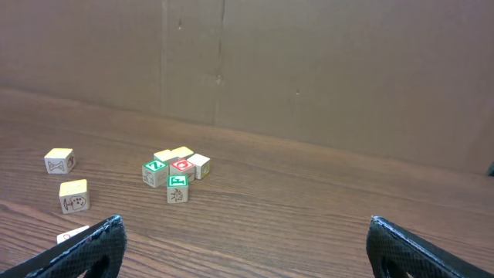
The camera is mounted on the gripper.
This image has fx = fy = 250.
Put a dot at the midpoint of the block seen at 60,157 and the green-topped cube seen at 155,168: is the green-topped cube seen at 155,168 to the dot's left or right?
Right.
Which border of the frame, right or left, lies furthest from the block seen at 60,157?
Right.
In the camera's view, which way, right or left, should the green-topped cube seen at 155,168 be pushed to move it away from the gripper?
Left.
